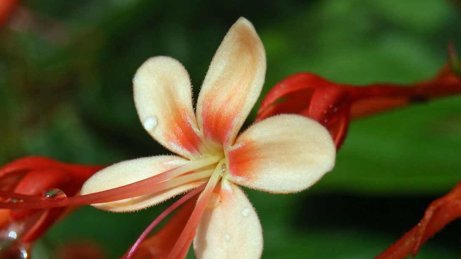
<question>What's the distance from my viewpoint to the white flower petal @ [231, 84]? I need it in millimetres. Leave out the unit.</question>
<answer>70</answer>
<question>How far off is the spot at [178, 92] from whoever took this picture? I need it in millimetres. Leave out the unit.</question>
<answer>73</answer>
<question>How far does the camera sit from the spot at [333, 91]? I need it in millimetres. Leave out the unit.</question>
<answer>75</answer>
